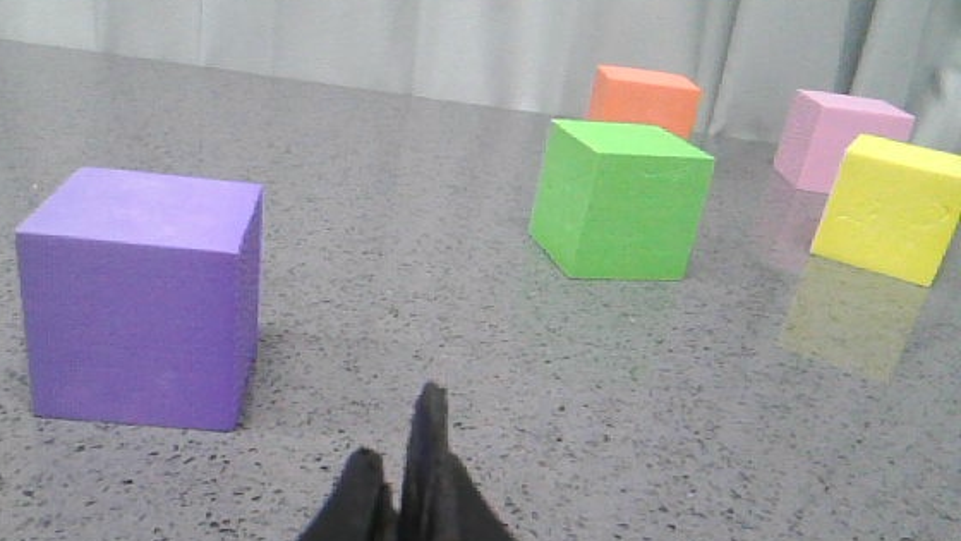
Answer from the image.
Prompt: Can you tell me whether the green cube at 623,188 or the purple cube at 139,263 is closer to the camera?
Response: the purple cube

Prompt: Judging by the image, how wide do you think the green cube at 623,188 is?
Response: 0.079 metres

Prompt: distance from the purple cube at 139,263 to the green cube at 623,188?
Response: 0.233 metres

